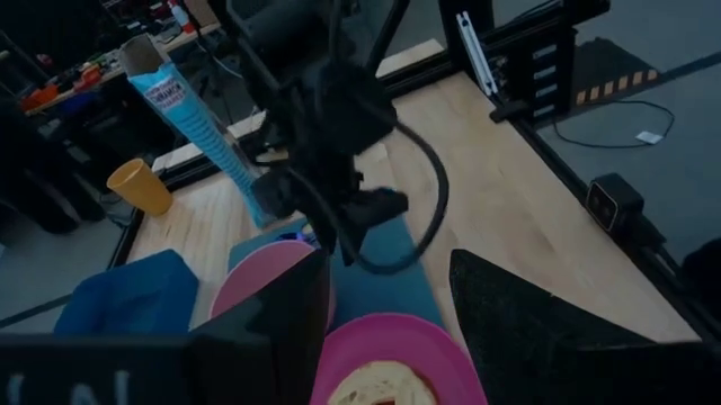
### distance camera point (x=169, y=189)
Around 793 mm

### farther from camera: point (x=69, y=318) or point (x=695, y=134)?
Point (x=695, y=134)

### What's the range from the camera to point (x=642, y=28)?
Around 2110 mm

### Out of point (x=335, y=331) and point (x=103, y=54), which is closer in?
Point (x=335, y=331)

